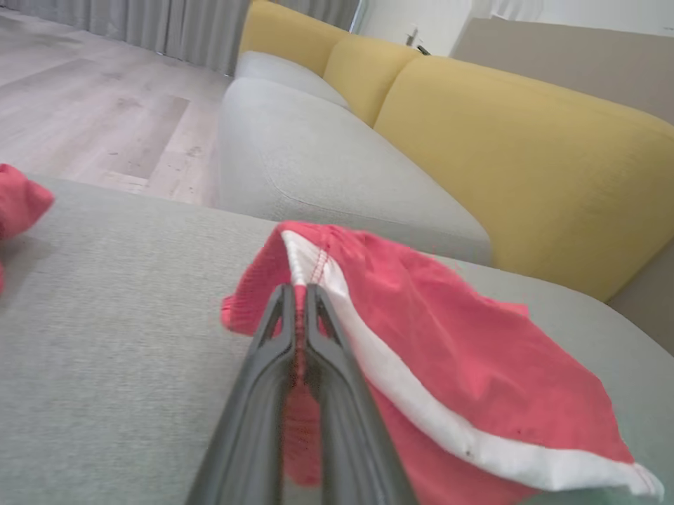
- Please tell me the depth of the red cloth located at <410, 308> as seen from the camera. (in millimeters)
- 142 millimeters.
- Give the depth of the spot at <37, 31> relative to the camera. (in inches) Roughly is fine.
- 84 inches.
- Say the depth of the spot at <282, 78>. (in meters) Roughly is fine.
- 1.73 meters.
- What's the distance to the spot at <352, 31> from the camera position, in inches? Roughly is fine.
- 126 inches.
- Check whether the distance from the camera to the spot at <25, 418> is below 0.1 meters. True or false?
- False.
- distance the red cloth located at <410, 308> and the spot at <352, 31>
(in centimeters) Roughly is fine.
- 368 centimeters.
